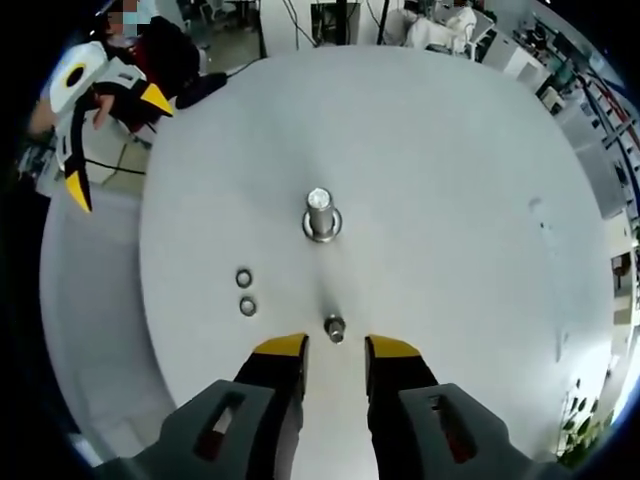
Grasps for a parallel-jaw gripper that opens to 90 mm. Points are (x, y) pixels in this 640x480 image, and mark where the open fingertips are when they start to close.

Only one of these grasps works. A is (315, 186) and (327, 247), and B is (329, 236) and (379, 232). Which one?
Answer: A

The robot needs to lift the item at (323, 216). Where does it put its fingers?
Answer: [[296, 219], [347, 215]]

